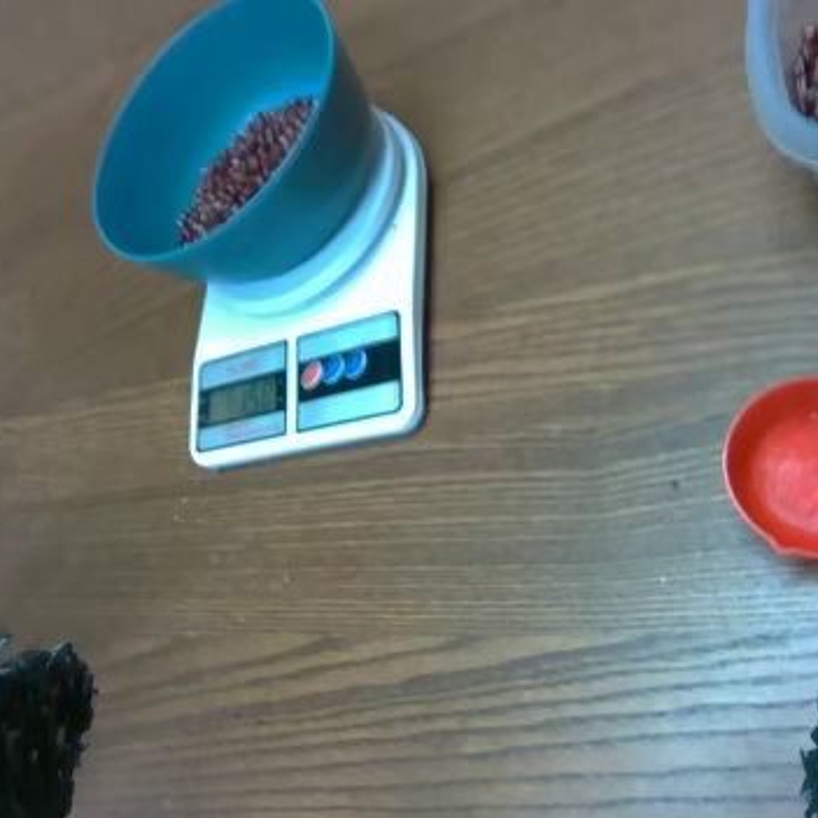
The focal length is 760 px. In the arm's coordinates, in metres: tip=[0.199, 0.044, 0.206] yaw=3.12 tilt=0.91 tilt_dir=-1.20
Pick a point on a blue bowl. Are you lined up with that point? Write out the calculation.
Blue bowl: at (259, 57)
Going straight down, the gripper lands at: (727, 716)
Error right in the image ≈ -0.211 m
Error up in the image ≈ 0.360 m
Image right, in the arm's axes = (cos(yaw), sin(yaw)) = (cos(3.12), sin(3.12)) = (-1.000, 0.022)
Image up, in the arm's axes = (-sin(yaw), cos(yaw)) = (-0.022, -1.000)
Move = error right * image right + error up * image up = -0.211 * (-1.000, 0.022) + 0.360 * (-0.022, -1.000) = (0.203, -0.365) m
New position = tip + move = (0.199, 0.044) + (0.203, -0.365) = (0.402, -0.321) m
Length of the move = sqrt(0.203^2 + (-0.365)^2) = 0.418 m
Lined up (within 0.02 m)? 0.418 >= 0.02, so no
